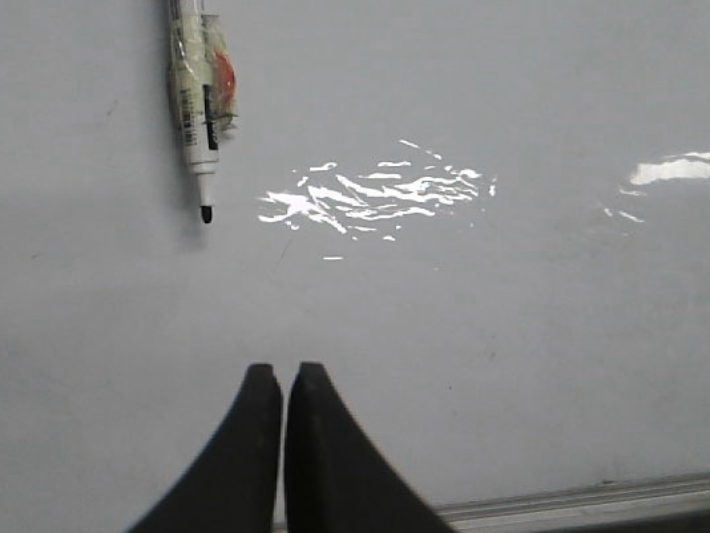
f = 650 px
For this image, determine the depth of the white marker. Roughly is fine. Tell me briefly.
=> Around 27cm.
Give the lateral move that would center the gripper on the whiteboard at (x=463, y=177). Roughly is fine. Tell me briefly.
=> That's 9cm right.
sideways move needed to align with the white marker? Roughly is fine. Tell me briefly.
=> For the white marker: 4cm left.
remaining gripper advance to the whiteboard? Roughly is fine. Tell me briefly.
=> Close to 20cm.
